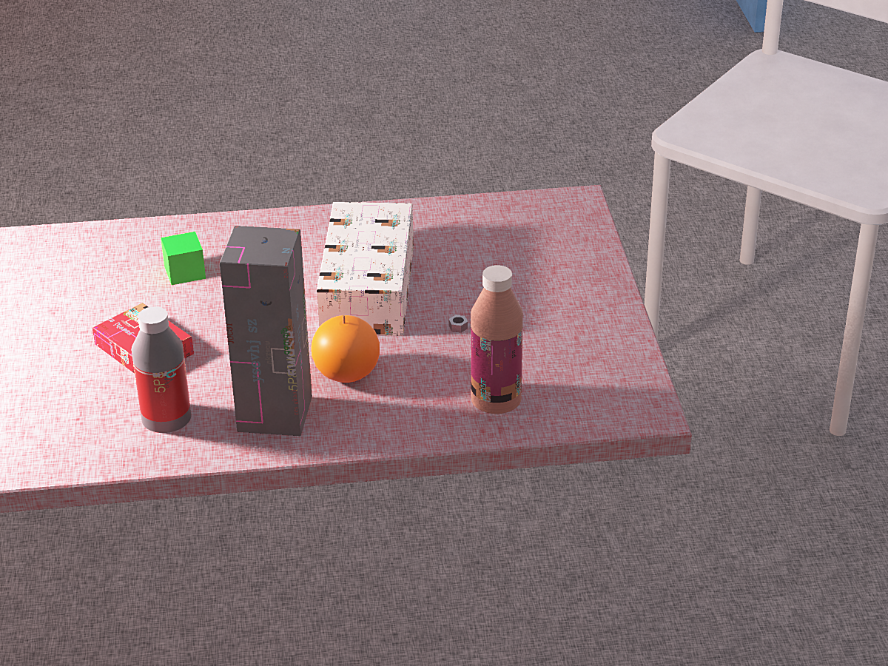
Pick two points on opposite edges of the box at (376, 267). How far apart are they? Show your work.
Actual size ≈ 10.2 cm
Opposite edges: (322, 261), (410, 271)
Apparent size = √((410 − 322)² + (271 − 261)²) = 89 px
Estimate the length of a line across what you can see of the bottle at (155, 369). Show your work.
Actual size ≈ 5.2 cm
Opposite edges: (135, 372), (185, 366)
Apparent size = √((185 − 135)² + (372 − 366)²) = 50 px
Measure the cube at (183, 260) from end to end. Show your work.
Actual size ≈ 5.6 cm
Opposite edges: (179, 235), (187, 281)
Apparent size = √((187 − 179)² + (281 − 235)²) = 47 px
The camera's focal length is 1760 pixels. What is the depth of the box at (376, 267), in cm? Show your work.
Depth = focal length × actual size / apparent size = 1760 × 10.2 / 89 = 201.7 cm
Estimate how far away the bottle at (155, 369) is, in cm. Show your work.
Depth = focal length × actual size / apparent size = 1760 × 5.2 / 50 = 183.0 cm
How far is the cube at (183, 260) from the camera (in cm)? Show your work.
Depth = focal length × actual size / apparent size = 1760 × 5.6 / 47 = 209.7 cm
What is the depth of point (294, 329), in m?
1.786
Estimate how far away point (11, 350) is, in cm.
198.6
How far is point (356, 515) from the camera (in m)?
2.895
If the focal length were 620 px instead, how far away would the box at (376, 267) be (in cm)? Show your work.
Depth = focal length × actual size / apparent size = 620 × 10.2 / 89 = 71.1 cm
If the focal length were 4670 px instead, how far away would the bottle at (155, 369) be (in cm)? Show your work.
Depth = focal length × actual size / apparent size = 4670 × 5.2 / 50 = 485.7 cm
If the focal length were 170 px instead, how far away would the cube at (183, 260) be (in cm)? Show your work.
Depth = focal length × actual size / apparent size = 170 × 5.6 / 47 = 20.3 cm
